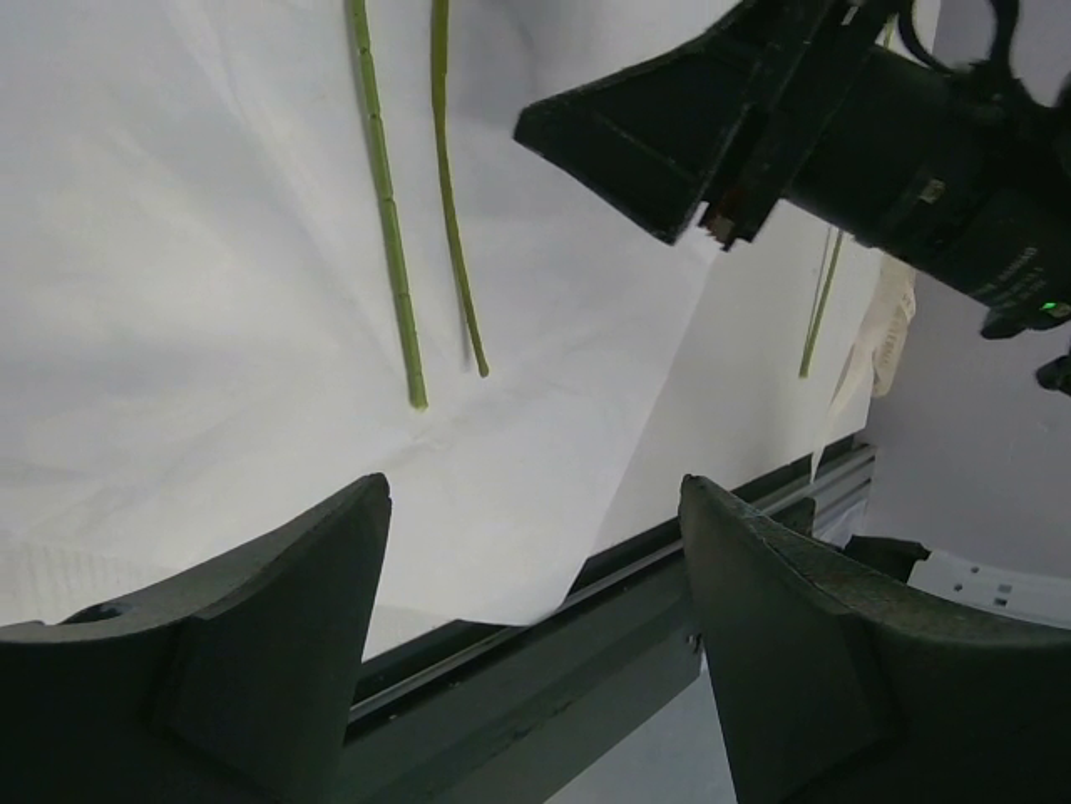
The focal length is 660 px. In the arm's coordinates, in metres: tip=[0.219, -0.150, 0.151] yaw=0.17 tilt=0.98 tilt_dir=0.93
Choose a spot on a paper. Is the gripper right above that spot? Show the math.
Paper: pixel (203, 376)
Going straight down, the gripper lands at: (260, 389)
Error right in the image: about -0.020 m
Error up in the image: about 0.008 m
Image right, in the arm's axes = (cos(yaw), sin(yaw)) = (cos(0.17), sin(0.17)) = (0.986, 0.169)
Image up, in the arm's axes = (-sin(yaw), cos(yaw)) = (-0.169, 0.986)
Move = error right * image right + error up * image up = -0.020 * (0.986, 0.169) + 0.008 * (-0.169, 0.986) = (-0.021, 0.005) m
Goal = tip + move = (0.219, -0.150) + (-0.021, 0.005) = (0.198, -0.145) m
Length of the move = sqrt((-0.021)^2 + 0.005^2) = 0.022 m
Lined up (within 0.02 m)? 0.022 >= 0.02, so no
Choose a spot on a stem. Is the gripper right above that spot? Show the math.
Stem: pixel (414, 377)
Going straight down, the gripper lands at: (260, 389)
Error right in the image: about 0.066 m
Error up in the image: about -0.006 m
Image right, in the arm's axes = (cos(yaw), sin(yaw)) = (cos(0.17), sin(0.17)) = (0.986, 0.169)
Image up, in the arm's axes = (-sin(yaw), cos(yaw)) = (-0.169, 0.986)
Move = error right * image right + error up * image up = 0.066 * (0.986, 0.169) + (-0.006) * (-0.169, 0.986) = (0.066, 0.005) m
Goal = tip + move = (0.219, -0.150) + (0.066, 0.005) = (0.285, -0.145) m
Length of the move = sqrt(0.066^2 + 0.005^2) = 0.066 m
Lined up (within 0.02 m)? 0.066 >= 0.02, so no
